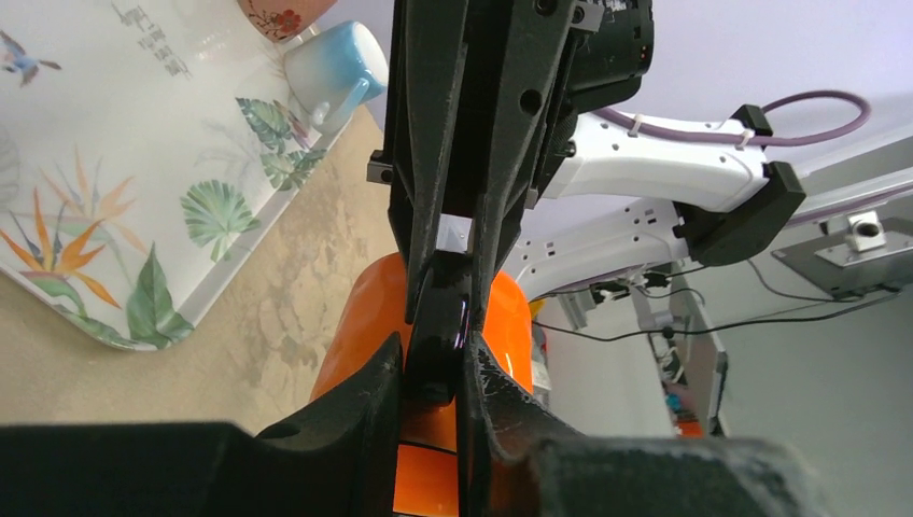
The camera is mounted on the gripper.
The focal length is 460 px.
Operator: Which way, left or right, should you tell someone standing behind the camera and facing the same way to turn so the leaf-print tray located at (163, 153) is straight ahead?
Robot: Left
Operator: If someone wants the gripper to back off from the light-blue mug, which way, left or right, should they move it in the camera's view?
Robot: Right
